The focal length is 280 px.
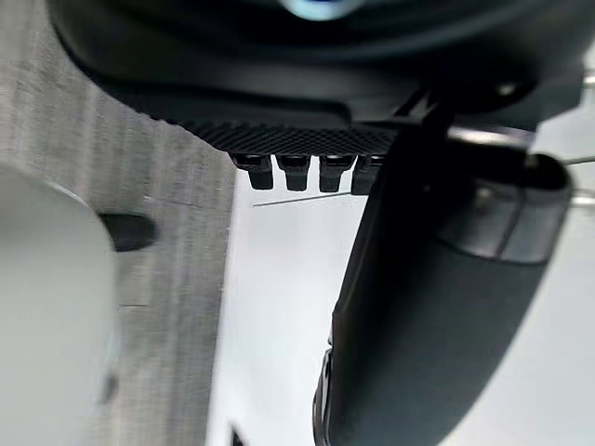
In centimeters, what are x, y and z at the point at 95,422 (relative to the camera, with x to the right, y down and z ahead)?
(-40.8, 35.0, 51.1)

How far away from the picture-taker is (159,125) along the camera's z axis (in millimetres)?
547

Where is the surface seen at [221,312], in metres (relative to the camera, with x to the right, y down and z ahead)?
(-0.205, 0.174, 0.631)

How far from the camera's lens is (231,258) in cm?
63.9

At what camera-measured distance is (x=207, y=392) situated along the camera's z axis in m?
0.61

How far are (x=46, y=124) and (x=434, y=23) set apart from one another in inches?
25.58

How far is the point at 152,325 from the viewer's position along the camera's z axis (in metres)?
0.56

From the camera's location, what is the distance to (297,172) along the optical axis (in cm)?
14.5

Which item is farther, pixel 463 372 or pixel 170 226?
pixel 170 226

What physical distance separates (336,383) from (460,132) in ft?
0.17

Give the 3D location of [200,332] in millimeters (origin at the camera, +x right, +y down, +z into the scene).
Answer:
(-243, 209, 605)

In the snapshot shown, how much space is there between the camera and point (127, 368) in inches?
21.12

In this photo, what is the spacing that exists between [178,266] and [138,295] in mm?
90

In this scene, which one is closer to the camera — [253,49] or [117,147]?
[253,49]

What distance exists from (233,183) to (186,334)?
348 mm

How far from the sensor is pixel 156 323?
1.837 feet

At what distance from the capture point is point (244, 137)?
0.258ft

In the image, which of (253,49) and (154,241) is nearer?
(253,49)

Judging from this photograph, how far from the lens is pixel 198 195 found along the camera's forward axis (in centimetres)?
59.3

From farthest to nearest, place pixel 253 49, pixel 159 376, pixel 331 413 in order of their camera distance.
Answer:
pixel 159 376, pixel 331 413, pixel 253 49

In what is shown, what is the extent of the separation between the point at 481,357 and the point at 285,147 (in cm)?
7.1

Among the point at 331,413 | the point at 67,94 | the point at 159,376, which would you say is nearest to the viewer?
the point at 331,413

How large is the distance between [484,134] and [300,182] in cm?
12.8
